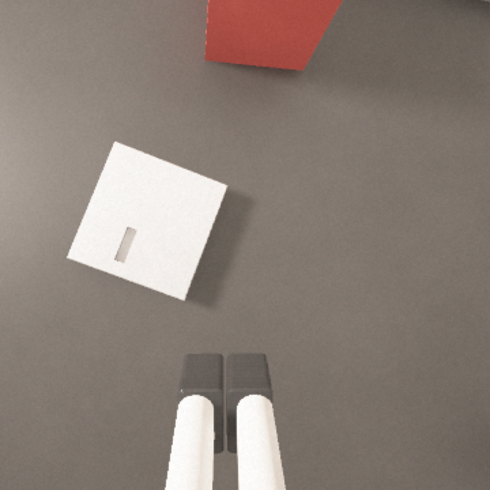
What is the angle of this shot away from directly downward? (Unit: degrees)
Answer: 9 deg
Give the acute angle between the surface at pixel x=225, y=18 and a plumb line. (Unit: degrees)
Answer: 0 deg
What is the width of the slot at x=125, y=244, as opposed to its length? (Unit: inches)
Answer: 0.2 inches
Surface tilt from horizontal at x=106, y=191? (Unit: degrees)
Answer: 0 deg
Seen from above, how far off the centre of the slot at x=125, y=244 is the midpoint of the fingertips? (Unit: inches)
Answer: 2.4 inches
